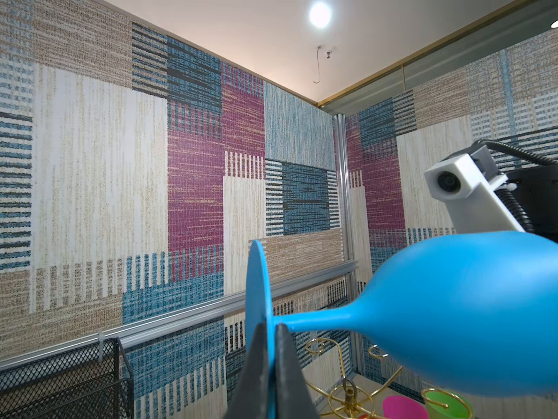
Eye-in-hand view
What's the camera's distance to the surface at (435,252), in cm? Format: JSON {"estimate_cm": 11.9}
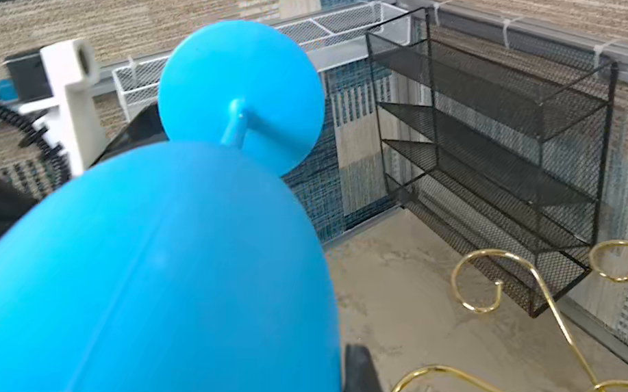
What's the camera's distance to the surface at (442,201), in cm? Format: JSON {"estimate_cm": 87.3}
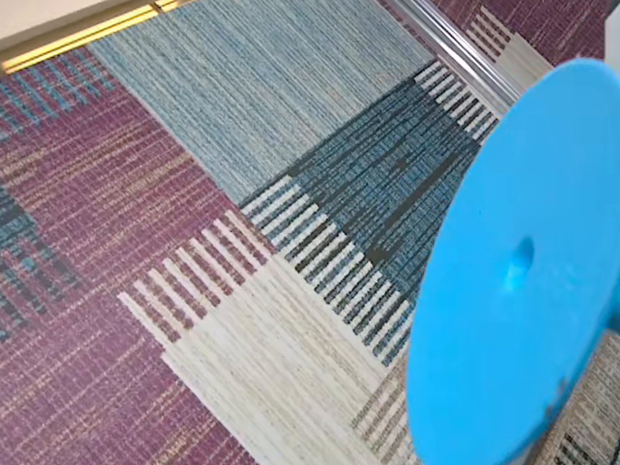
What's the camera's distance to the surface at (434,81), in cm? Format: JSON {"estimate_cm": 84.8}
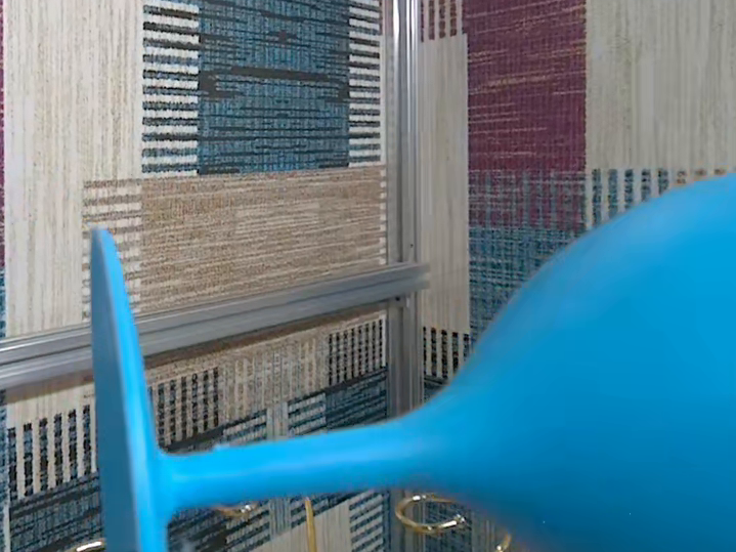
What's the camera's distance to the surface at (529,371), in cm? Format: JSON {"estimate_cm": 11.5}
